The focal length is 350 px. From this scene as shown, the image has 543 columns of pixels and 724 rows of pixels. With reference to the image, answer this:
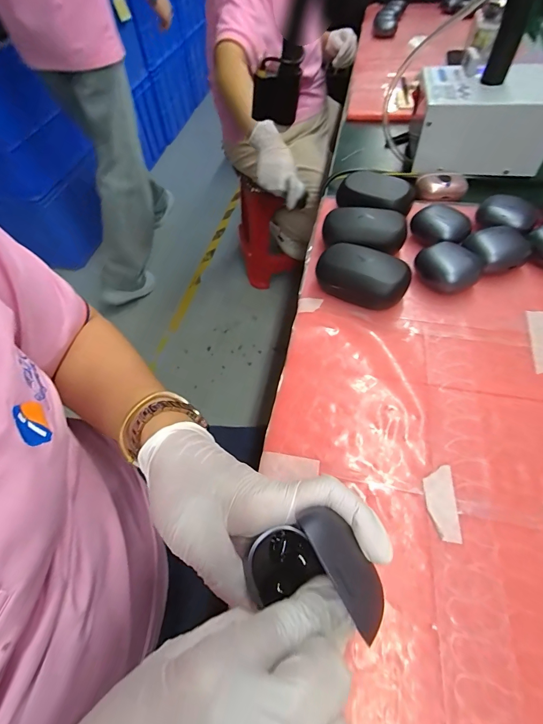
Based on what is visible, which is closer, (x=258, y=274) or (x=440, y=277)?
(x=440, y=277)

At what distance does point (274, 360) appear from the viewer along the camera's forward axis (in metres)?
1.186

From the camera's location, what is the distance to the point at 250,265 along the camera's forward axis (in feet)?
4.390

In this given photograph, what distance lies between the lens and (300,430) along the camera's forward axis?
10.73 inches

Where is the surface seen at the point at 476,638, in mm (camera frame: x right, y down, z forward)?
(111, 149, 198)

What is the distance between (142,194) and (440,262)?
1.116 meters

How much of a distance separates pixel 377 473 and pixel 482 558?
7.4cm

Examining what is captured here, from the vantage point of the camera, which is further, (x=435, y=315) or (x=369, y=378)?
(x=435, y=315)

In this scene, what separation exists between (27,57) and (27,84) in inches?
7.06

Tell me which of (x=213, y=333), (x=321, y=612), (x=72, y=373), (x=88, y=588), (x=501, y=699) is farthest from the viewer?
(x=213, y=333)

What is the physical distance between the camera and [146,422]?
0.237 m

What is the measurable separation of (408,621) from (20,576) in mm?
208

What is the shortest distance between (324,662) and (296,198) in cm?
67.6

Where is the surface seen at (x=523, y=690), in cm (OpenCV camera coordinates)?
(12.8, 16.5, 18.7)

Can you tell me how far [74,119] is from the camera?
111.7 centimetres

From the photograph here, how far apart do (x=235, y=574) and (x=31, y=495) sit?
118 mm

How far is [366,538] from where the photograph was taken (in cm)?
17.7

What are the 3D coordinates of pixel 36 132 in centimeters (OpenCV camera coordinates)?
(-79.6, -78.0, 114.2)

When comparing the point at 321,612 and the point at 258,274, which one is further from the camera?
the point at 258,274

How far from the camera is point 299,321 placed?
0.335 meters

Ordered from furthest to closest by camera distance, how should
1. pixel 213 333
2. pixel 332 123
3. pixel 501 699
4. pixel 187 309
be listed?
1. pixel 187 309
2. pixel 213 333
3. pixel 332 123
4. pixel 501 699

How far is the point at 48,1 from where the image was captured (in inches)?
31.10

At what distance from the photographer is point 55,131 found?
113.8 cm
